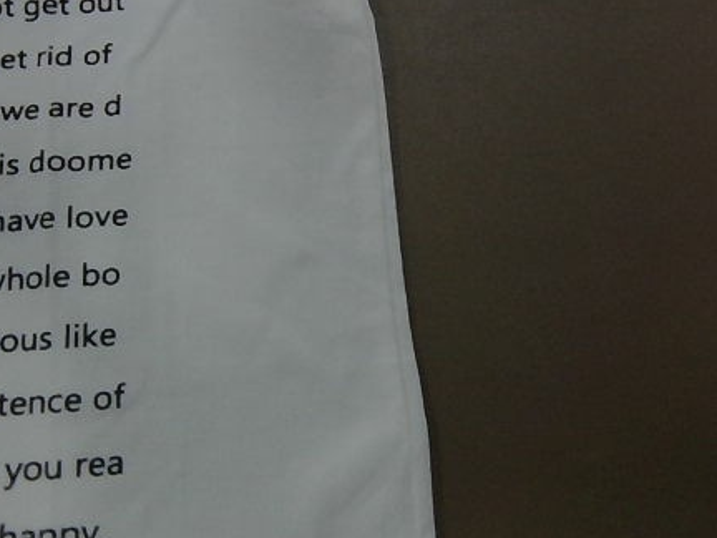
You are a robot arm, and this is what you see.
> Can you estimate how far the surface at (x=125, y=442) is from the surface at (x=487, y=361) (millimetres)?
About 132 millimetres, straight-line.
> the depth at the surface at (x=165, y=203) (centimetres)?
The camera is 28.9 centimetres from the surface at (x=165, y=203).
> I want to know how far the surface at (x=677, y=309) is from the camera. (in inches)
Looks like 11.5 inches.
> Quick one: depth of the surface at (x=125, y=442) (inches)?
I'd estimate 10.6 inches.
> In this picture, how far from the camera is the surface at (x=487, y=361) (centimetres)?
It's 28.5 centimetres away.
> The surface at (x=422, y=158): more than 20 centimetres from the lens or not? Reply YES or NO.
YES
